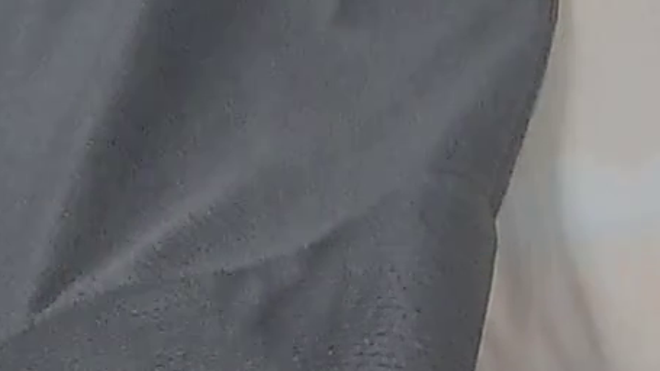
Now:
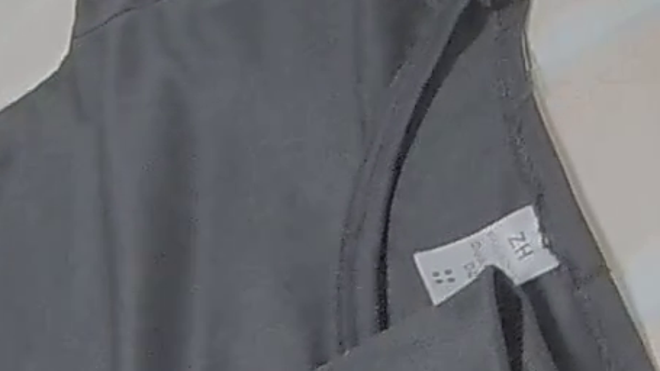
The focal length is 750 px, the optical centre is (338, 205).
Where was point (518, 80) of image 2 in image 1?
out of view
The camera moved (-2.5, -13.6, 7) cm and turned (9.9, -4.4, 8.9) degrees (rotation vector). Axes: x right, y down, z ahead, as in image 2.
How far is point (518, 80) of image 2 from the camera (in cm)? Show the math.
Match in image 1: out of view, so can't triangulate
Depth ≈ 20.3 cm
